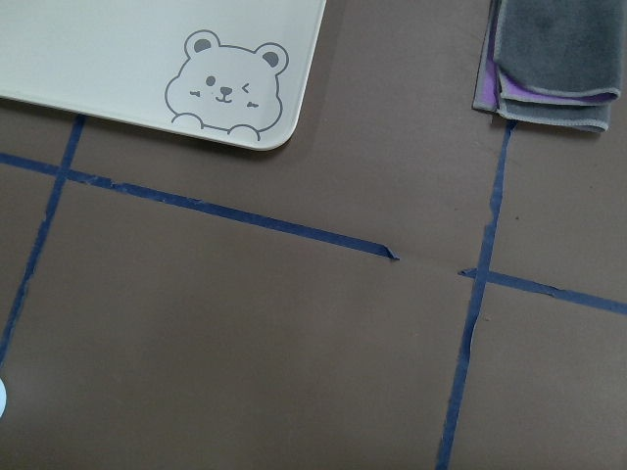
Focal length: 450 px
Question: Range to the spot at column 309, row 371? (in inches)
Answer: 15.5 in

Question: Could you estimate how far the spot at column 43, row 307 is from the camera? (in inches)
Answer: 16.0 in

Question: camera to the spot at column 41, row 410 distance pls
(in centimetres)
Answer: 39.3 cm

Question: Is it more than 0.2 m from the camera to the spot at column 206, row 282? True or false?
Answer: True

